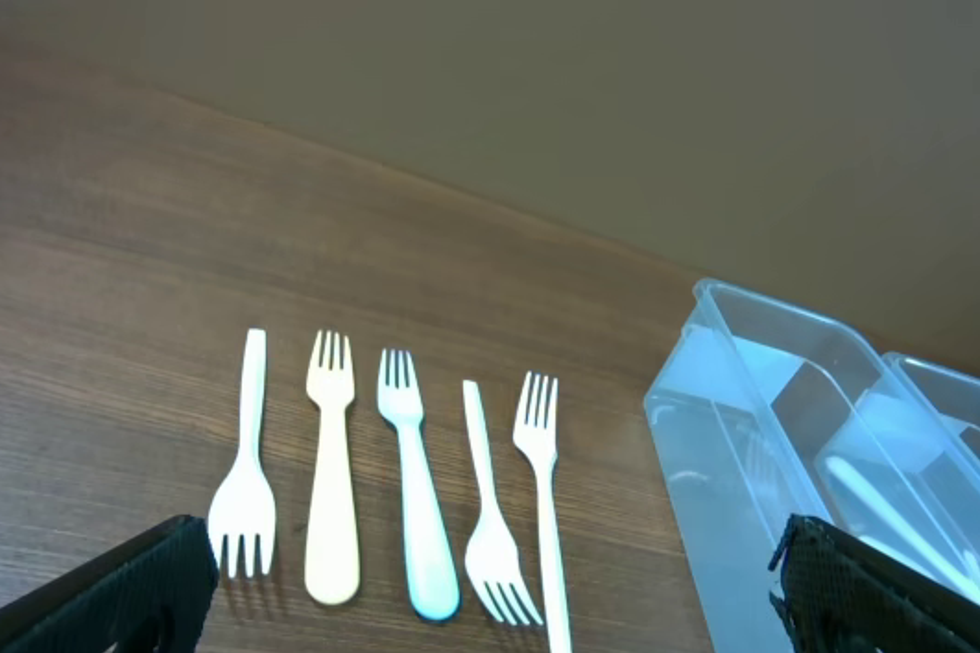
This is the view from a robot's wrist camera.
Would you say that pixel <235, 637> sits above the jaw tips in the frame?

no

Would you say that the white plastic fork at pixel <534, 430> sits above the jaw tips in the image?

yes

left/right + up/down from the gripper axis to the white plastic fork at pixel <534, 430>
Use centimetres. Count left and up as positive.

-1.9, -13.8

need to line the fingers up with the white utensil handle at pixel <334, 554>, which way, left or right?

left

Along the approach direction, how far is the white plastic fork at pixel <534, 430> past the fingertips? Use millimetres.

226

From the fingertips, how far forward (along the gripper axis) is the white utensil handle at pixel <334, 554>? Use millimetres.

116

